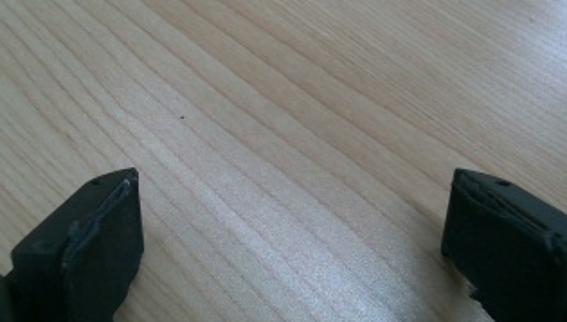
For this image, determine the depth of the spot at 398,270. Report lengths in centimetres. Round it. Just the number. 10
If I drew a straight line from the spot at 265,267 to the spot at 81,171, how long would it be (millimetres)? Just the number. 60
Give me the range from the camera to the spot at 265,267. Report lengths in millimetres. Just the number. 100
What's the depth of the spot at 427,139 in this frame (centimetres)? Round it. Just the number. 12
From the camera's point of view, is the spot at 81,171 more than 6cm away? Yes.
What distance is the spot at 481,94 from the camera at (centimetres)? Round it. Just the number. 13
